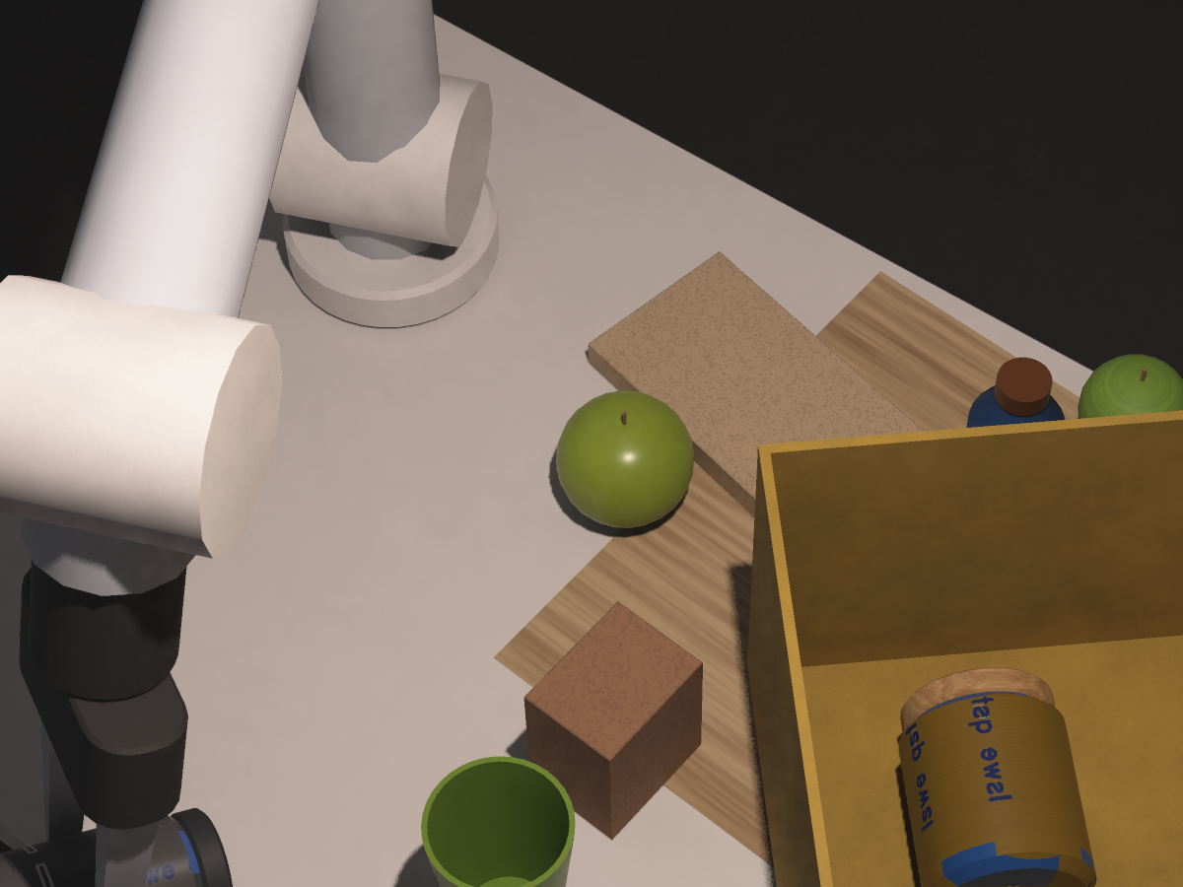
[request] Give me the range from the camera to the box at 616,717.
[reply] 4.8 ft.
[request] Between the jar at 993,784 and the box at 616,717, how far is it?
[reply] 0.6 ft.
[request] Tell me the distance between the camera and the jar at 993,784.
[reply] 4.7 ft.
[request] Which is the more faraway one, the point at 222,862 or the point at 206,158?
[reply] The point at 222,862.
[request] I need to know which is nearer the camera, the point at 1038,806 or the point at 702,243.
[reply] The point at 1038,806.
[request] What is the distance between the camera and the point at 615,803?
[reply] 4.9 ft.
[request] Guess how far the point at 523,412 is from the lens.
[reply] 5.5 ft.
